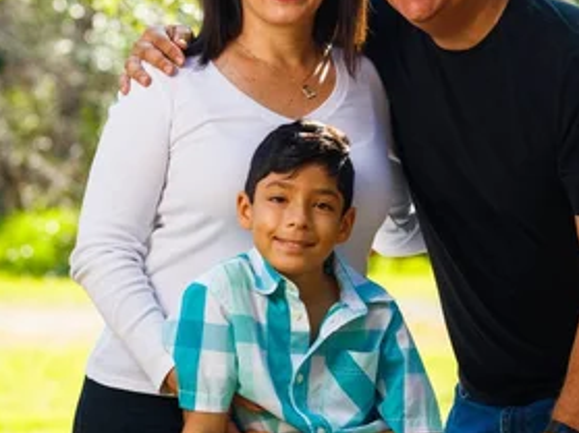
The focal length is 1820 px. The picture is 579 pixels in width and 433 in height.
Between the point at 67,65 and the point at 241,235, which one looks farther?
the point at 67,65

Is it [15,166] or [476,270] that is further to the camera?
[15,166]

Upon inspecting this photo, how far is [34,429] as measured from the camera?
9.81 metres

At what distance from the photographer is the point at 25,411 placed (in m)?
10.3

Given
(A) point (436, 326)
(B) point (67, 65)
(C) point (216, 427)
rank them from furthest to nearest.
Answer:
(B) point (67, 65)
(A) point (436, 326)
(C) point (216, 427)

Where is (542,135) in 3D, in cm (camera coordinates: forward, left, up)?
(329, -46, 15)

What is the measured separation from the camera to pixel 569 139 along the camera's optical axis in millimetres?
3253

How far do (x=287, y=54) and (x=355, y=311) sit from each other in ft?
1.76

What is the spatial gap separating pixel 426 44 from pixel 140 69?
1.81 feet

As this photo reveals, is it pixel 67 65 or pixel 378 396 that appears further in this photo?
pixel 67 65

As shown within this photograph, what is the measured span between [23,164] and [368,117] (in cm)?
1560

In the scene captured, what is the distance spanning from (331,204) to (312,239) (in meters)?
0.07

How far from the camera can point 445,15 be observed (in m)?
3.35

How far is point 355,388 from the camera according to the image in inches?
123

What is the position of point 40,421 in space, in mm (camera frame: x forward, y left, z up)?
(9985, 1352, -1115)

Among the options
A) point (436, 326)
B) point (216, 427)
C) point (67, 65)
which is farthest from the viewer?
point (67, 65)

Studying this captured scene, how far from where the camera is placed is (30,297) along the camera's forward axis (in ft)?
48.6

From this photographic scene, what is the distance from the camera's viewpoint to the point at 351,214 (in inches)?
126

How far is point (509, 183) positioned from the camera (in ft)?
11.0

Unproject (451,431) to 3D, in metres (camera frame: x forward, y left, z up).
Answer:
(3.76, -0.33, -0.44)

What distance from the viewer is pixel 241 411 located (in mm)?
3159

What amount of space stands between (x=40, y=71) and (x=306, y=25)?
50.1 ft

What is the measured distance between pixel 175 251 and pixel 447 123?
56 cm
